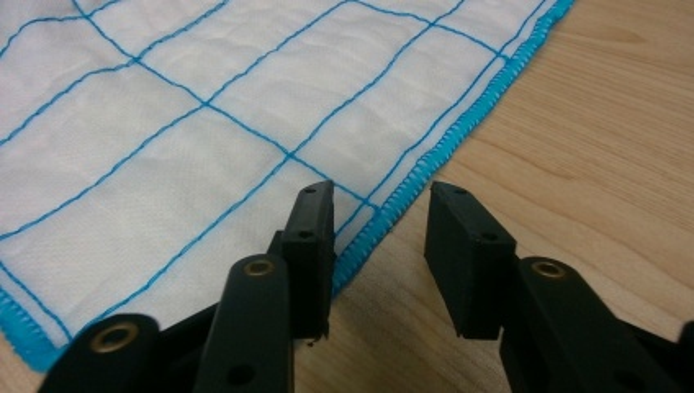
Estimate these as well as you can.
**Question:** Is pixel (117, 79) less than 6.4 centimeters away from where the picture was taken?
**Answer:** nope

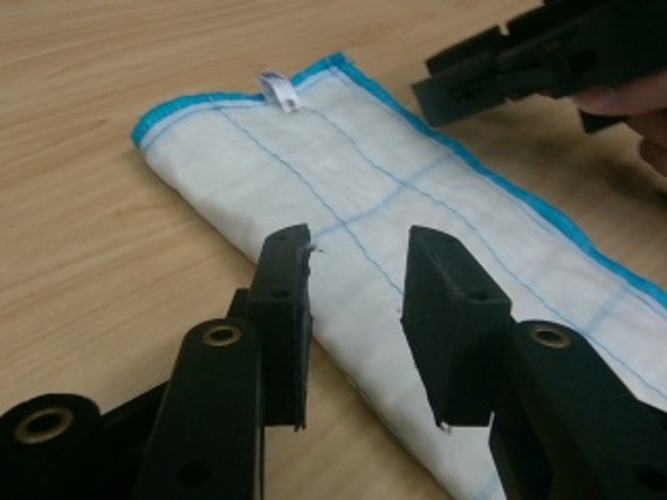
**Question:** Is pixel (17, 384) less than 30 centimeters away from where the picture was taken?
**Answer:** yep

